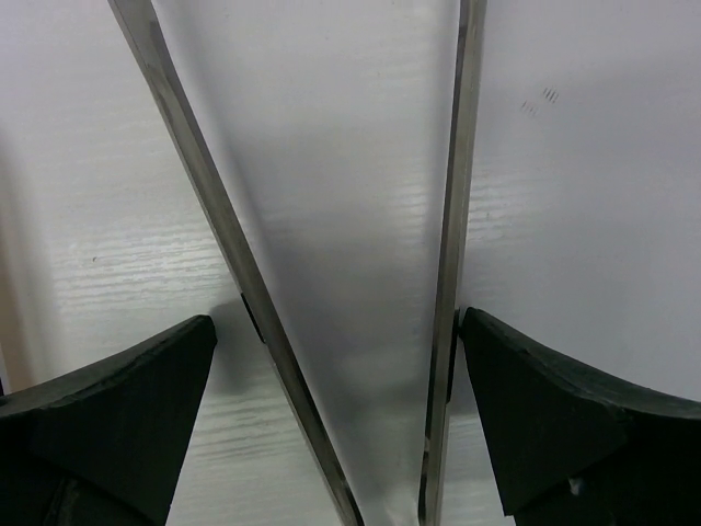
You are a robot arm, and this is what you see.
Depth estimate for pixel (286, 357), please. Answer in cm. Leave out the unit.
15.2
Work out how far pixel (315, 189) is from the camera's viewpoint. Answer in cm. Leave out the unit.
14.6
What is the depth value of pixel (94, 38)? Answer in cm. Leave out the unit.
14.1
